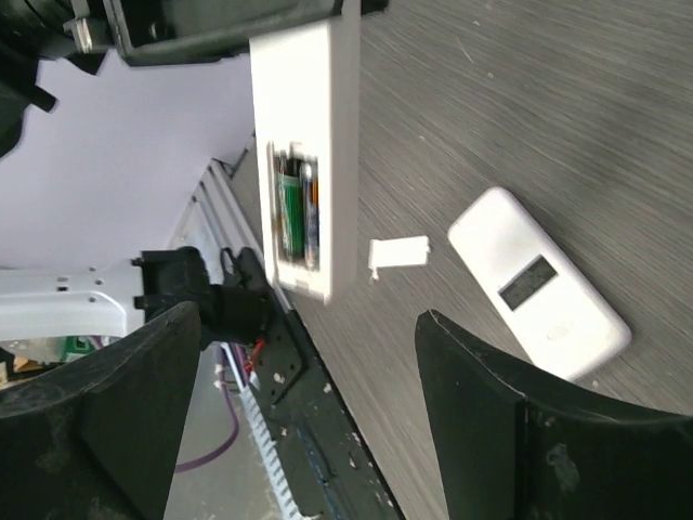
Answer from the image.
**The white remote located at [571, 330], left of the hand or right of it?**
Right

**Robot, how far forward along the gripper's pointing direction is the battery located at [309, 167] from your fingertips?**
Roughly 5 centimetres

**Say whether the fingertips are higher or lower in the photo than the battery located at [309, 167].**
Lower

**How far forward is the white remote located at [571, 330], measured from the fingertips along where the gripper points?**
Roughly 6 centimetres

